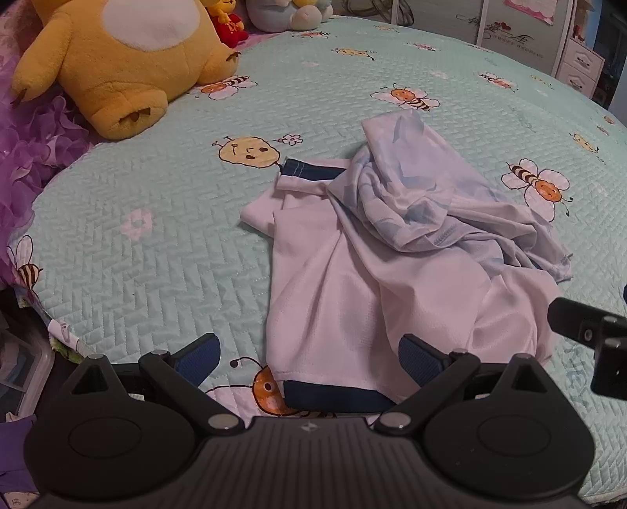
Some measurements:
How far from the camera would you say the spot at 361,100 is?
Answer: It's 47.6cm away.
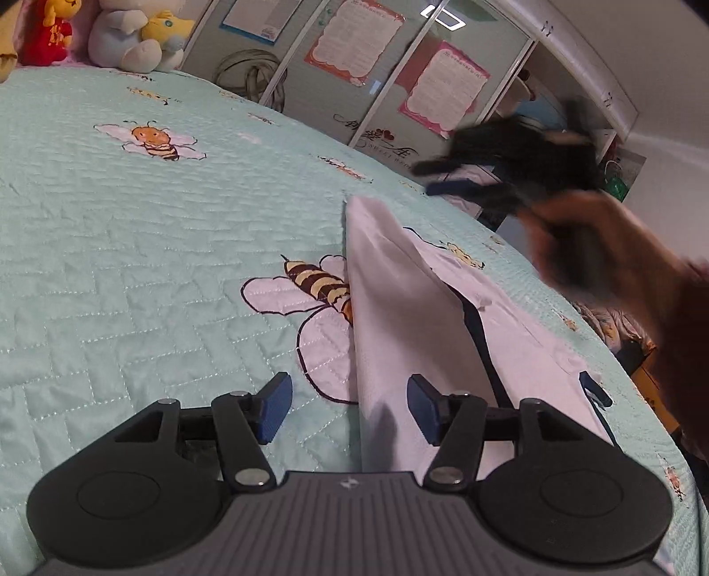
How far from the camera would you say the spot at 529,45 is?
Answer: It's 162.0cm away.
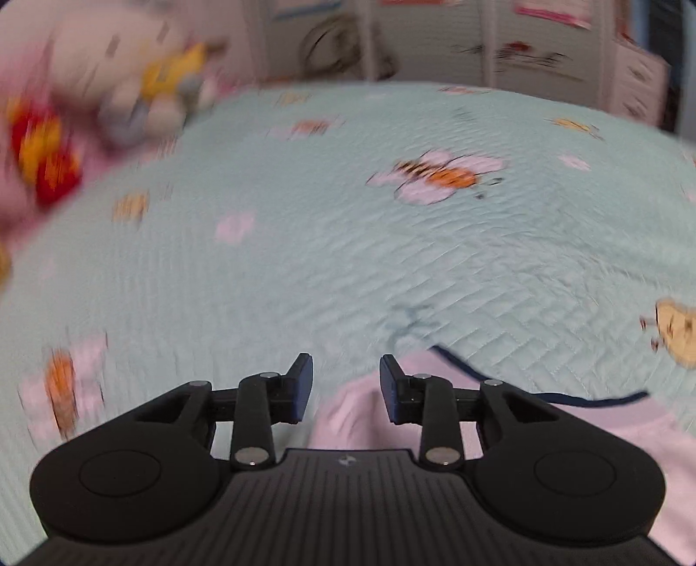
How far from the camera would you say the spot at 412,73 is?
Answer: It's 152.7cm away.
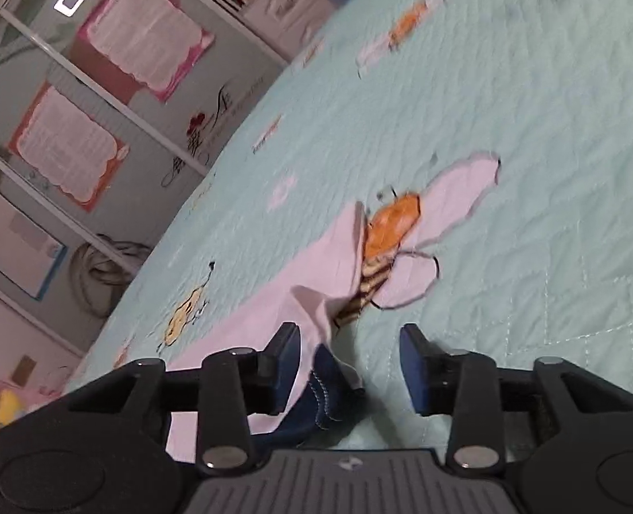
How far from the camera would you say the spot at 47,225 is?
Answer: It's 213.8cm away.
